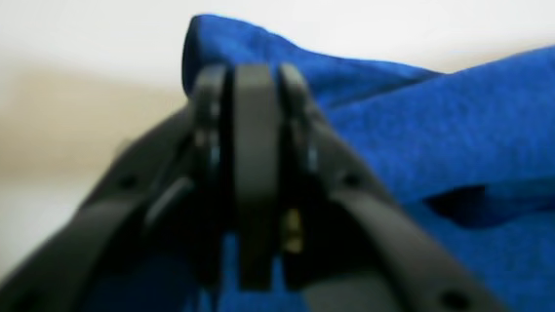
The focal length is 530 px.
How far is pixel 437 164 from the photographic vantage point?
0.608ft

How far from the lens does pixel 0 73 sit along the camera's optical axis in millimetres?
218

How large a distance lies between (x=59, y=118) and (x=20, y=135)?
0.68 inches

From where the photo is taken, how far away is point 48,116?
0.217 metres

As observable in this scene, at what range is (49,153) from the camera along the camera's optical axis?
0.706ft

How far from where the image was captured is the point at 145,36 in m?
0.223

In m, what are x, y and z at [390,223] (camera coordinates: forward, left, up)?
(0.078, -0.016, -0.010)

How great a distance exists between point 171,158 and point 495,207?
0.144 metres

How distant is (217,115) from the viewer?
10.3 cm

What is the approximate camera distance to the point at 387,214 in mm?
81

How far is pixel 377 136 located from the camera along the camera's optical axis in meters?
0.187

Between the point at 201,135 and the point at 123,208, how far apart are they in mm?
23

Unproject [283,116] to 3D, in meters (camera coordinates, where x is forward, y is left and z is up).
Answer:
(0.106, -0.001, 0.008)

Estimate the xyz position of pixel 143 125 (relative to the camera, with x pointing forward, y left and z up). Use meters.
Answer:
(0.219, 0.056, 0.013)

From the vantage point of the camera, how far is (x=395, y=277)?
0.068 metres
